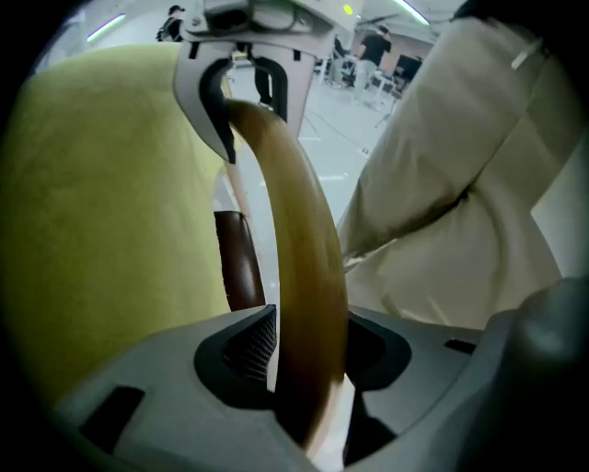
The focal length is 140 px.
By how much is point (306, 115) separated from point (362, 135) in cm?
75.8

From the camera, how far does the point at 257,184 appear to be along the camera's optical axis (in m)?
0.914

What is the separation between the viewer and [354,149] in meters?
1.295

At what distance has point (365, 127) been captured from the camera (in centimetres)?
158.3

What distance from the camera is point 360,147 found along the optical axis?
1.329 meters

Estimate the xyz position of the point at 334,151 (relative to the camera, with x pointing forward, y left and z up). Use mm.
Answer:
(1222, -349, 825)

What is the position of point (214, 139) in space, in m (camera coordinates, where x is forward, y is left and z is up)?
(0.096, 0.073, 0.084)

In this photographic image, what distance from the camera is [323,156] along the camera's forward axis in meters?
1.168

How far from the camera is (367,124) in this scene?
1.639 metres

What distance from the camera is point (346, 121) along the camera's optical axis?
1558 millimetres

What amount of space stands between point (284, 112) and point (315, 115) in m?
2.042

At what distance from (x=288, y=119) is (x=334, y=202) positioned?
0.933 m

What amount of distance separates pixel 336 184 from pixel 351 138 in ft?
2.794

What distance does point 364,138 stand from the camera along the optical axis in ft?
4.718

